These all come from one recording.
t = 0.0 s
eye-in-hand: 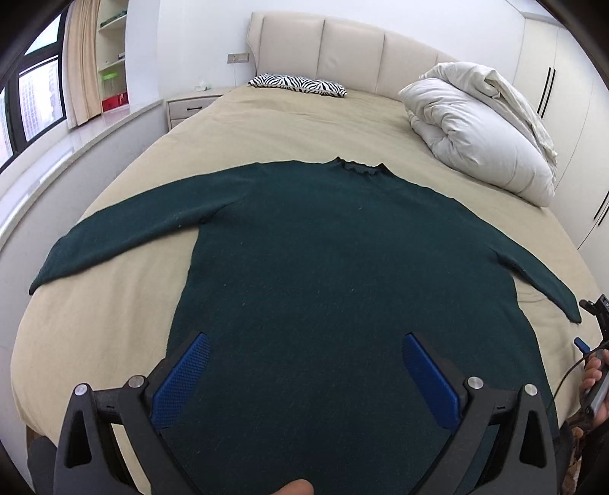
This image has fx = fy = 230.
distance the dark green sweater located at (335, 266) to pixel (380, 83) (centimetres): 176.1
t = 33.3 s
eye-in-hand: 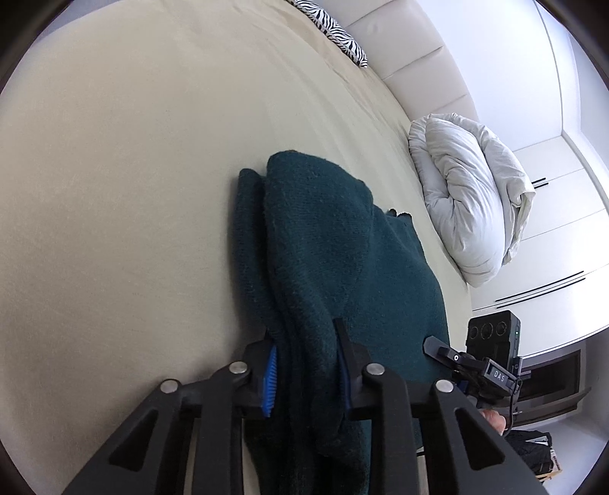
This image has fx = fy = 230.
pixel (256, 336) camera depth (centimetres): 11.0
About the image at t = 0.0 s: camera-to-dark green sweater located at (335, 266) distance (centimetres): 26.4
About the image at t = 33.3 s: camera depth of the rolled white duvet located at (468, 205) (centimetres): 53.4
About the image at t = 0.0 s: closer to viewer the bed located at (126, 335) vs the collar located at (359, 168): bed
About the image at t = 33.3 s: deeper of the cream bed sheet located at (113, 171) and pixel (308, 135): pixel (308, 135)
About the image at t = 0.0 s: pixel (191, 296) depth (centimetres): 21.7
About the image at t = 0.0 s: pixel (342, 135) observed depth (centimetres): 59.2
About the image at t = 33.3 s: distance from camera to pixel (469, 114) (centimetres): 124.1
